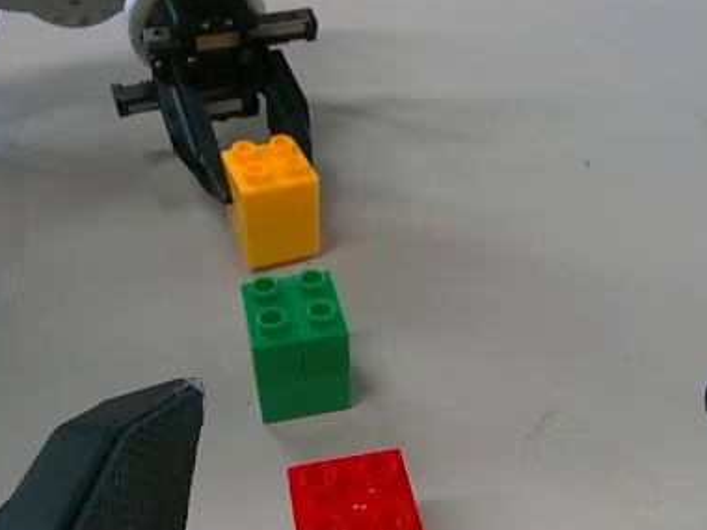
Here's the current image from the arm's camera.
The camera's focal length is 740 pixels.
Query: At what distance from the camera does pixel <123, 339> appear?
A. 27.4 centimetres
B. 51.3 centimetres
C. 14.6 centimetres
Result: A. 27.4 centimetres
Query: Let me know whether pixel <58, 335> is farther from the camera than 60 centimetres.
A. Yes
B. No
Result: B. No
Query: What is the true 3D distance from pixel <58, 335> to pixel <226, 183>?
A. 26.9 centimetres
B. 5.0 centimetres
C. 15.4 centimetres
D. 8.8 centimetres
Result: D. 8.8 centimetres
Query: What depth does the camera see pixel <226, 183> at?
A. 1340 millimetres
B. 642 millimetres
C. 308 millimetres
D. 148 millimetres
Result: C. 308 millimetres
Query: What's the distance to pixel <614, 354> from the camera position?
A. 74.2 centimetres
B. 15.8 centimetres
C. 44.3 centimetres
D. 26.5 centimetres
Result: D. 26.5 centimetres
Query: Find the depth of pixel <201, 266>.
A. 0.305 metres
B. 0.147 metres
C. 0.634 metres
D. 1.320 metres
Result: A. 0.305 metres
